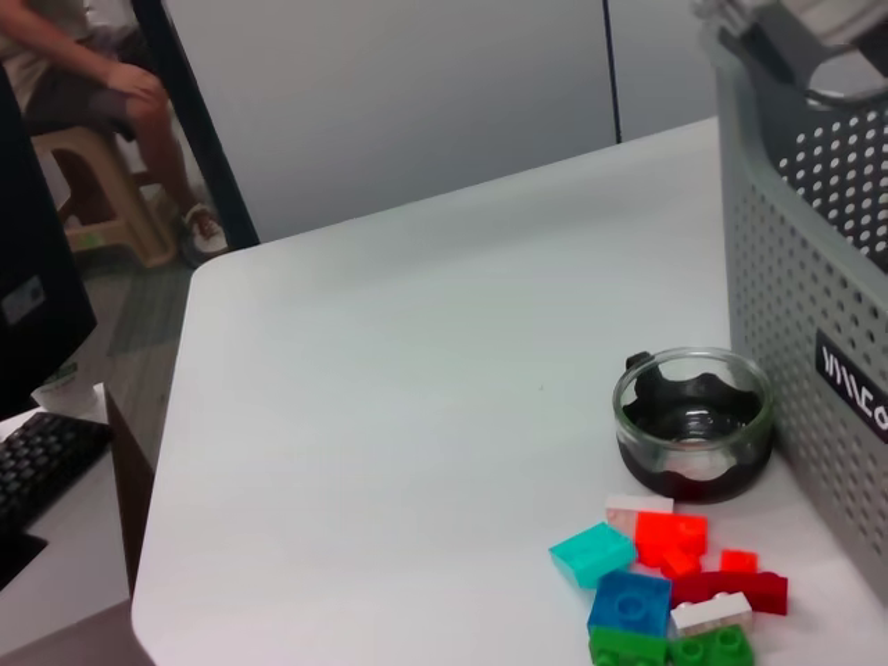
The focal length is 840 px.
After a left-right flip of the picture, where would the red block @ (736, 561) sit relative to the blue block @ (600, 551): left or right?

Left

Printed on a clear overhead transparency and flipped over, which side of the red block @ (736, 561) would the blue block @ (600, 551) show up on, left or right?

Right

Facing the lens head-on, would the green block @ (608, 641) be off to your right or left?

Left

